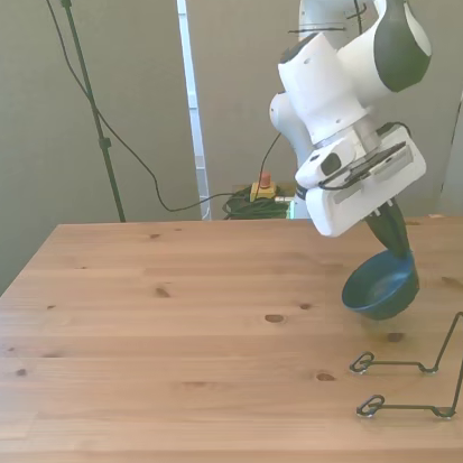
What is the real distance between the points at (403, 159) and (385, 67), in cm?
13.3
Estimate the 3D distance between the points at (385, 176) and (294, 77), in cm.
19.2
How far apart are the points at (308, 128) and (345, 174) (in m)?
0.08
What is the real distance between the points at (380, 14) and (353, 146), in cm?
20.2
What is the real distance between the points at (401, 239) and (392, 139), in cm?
14.8
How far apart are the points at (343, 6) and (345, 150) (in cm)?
31.9
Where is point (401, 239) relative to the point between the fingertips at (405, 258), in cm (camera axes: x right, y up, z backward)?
-1.1, 2.9, 1.6
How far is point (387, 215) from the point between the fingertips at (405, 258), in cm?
7.7
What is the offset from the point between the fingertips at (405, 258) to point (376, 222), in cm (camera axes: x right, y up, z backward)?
-5.3, 5.3, 3.1
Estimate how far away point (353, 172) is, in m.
0.62
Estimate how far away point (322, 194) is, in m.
0.60
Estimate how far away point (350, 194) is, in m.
0.62
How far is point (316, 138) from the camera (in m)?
0.62
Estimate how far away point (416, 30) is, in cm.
58.7
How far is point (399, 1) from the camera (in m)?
0.62
